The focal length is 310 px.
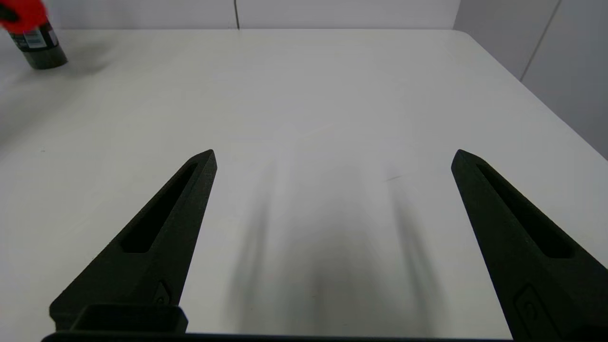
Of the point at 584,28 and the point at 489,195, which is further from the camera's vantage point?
the point at 584,28

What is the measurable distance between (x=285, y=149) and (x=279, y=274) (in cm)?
13.4

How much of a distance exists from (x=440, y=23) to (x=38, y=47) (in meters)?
0.606

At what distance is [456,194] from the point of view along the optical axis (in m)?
0.264

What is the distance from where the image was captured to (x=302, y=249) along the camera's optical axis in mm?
227

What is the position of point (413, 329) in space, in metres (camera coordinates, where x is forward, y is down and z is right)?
(0.188, 0.097, 0.067)

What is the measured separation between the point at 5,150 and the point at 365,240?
36.2 cm

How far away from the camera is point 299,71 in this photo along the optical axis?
429 millimetres

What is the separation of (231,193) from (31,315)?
0.150 meters

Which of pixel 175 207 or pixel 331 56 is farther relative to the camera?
pixel 331 56

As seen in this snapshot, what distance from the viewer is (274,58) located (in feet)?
1.499

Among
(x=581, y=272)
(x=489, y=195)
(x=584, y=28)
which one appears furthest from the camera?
(x=584, y=28)

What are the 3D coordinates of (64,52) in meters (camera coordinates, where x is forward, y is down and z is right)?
(0.454, -0.179, -0.358)

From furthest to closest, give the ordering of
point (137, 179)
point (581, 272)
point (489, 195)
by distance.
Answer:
point (137, 179), point (489, 195), point (581, 272)

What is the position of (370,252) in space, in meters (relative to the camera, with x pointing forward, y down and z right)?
(0.225, 0.059, 0.049)

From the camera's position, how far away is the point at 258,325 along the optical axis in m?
0.189

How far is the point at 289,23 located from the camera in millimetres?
539

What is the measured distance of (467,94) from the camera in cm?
38.6

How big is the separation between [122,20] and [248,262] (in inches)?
21.00

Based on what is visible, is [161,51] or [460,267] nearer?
[460,267]

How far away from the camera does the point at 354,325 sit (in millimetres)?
190

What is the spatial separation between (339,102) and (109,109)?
10.72 inches

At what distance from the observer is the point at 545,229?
9.2 cm
